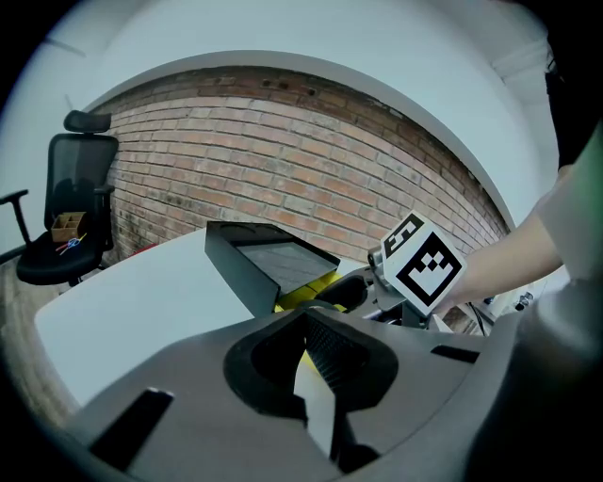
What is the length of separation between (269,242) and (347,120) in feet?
1.826

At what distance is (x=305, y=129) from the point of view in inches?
18.18

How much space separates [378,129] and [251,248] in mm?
654

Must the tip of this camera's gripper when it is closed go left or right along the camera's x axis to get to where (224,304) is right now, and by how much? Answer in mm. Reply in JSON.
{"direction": "left", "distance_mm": 132}

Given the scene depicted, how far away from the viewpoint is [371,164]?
50.0 cm

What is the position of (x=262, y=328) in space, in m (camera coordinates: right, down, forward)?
(-0.023, 0.050, 0.073)

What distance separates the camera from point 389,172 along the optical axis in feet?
1.666

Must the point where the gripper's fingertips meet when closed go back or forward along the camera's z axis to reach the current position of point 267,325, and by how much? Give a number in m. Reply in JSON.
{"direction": "back", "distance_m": 0.033}

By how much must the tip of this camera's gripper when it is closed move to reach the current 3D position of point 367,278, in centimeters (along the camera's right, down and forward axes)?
(8.5, 0.0, 7.9)

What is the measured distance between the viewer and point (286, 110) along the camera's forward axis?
0.437 m

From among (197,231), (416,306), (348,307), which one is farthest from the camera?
(197,231)

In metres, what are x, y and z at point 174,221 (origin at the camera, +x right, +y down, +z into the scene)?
(-0.610, -0.090, 0.543)

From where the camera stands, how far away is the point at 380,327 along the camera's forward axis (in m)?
0.068

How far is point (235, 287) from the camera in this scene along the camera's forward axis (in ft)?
0.737

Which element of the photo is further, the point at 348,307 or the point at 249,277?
the point at 348,307

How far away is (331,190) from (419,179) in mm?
432

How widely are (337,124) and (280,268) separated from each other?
572 millimetres

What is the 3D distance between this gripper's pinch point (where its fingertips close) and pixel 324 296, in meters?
0.129

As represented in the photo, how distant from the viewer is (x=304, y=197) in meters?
0.533

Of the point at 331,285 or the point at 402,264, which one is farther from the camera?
the point at 331,285

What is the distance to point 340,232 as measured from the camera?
0.573 meters

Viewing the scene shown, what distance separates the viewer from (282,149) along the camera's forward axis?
0.482 meters

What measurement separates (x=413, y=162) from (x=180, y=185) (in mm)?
1042

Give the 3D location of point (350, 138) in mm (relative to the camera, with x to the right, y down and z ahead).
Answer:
(185, -398, 472)

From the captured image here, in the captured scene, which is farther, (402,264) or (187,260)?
(187,260)

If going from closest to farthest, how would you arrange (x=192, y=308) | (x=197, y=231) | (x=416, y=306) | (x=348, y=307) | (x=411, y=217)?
1. (x=416, y=306)
2. (x=411, y=217)
3. (x=192, y=308)
4. (x=348, y=307)
5. (x=197, y=231)

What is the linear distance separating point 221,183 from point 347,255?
0.607 metres
